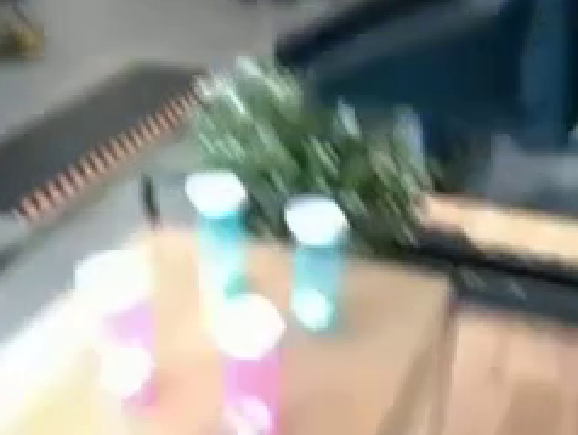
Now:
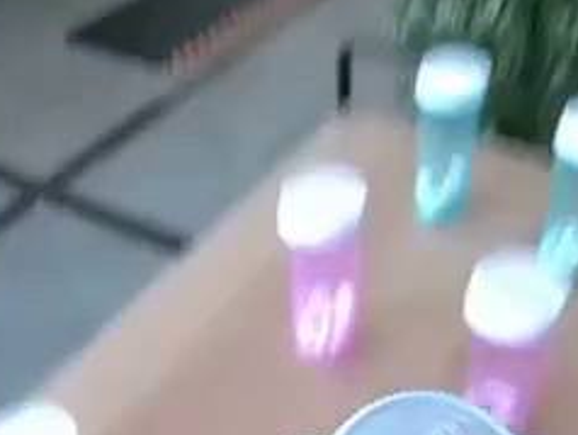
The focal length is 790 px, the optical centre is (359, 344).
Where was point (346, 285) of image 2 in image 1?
[138, 340]
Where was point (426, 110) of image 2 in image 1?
[201, 215]
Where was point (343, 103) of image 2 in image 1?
[154, 225]
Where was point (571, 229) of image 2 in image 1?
[313, 294]
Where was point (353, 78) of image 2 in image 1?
[159, 204]
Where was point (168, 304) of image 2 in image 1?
[5, 372]
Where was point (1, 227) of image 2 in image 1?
out of view
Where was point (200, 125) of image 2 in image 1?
[55, 266]
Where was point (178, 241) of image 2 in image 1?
hidden
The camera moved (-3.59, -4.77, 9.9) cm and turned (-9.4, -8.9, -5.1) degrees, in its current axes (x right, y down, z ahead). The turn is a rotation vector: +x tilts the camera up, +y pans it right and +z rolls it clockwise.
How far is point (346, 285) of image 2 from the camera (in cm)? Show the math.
Match in image 1: (138, 340)
Lens distortion: small
Corrected for the turn = (138, 340) rotated by (9.4, 8.9, 5.1) degrees = (270, 197)
Disparity in y = 197 - 285 = -88 px
Pixels from centre = 197 - 344 = -147 px
Depth = (focal length * move down - pixels from centre * move ahead) / disparity = (790 * (-4.77) - (-147) * 9.9) / (-88) = (-3768.3 - (-1455.3)) / (-88) = -2313 / (-88) = 26.3 cm
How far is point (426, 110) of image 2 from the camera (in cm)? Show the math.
Match in image 1: (201, 215)
Lens distortion: small
Corrected for the turn = (201, 215) rotated by (9.4, 8.9, 5.1) degrees = (340, 72)
Disparity in x = 340 - 426 = -86 px
Pixels from centre = 340 - 359 = -19 px
Depth = (focal length * move right - pixels from centre * move ahead) / disparity = (790 * (-3.59) - (-19) * 9.9) / (-86) = (-2836.1 - (-188.1)) / (-86) = -2648 / (-86) = 30.8 cm
